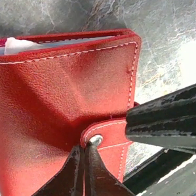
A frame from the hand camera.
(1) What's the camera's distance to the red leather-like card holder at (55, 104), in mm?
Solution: Roughly 129 mm.
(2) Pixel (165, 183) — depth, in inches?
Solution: Somewhere near 9.4 in.
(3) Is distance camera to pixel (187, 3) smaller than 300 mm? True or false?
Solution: True
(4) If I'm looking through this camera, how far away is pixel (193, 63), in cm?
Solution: I'd say 17.7 cm.
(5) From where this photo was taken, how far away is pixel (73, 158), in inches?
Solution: The depth is 4.7 in.
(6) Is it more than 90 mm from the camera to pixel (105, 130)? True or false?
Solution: True
